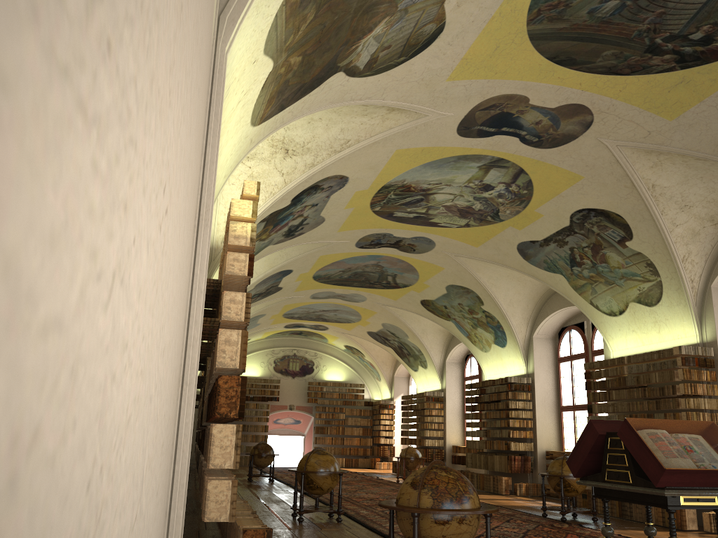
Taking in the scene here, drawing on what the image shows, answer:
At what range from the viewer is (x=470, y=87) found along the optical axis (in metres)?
10.3

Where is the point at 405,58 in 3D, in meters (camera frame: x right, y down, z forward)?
(0.65, -3.12, 8.68)

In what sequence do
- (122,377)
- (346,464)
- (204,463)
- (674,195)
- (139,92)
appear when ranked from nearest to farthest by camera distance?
(139,92)
(122,377)
(204,463)
(674,195)
(346,464)

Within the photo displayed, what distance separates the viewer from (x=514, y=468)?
20.3 m

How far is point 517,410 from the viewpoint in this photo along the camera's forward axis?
72.1 ft

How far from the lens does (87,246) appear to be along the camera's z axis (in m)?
0.54

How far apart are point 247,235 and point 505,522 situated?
29.5ft

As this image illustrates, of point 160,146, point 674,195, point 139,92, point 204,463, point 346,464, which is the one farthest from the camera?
point 346,464

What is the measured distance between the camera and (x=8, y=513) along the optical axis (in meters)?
0.37

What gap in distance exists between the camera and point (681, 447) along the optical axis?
22.9 feet

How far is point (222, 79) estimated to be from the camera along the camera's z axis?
4.18m

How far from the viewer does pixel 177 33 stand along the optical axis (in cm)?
128

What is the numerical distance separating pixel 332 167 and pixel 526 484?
43.3 feet

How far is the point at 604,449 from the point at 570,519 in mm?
7314

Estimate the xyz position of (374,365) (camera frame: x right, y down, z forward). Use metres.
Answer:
(0.89, 4.94, 36.59)

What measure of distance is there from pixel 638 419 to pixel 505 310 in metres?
13.9

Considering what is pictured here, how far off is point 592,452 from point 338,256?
13176mm

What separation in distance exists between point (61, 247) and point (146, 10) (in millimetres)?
463

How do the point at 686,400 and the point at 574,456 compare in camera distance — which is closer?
the point at 574,456

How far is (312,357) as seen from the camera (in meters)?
37.5

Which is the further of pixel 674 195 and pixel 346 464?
pixel 346 464

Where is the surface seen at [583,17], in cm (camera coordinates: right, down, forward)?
(315, -370, 870)
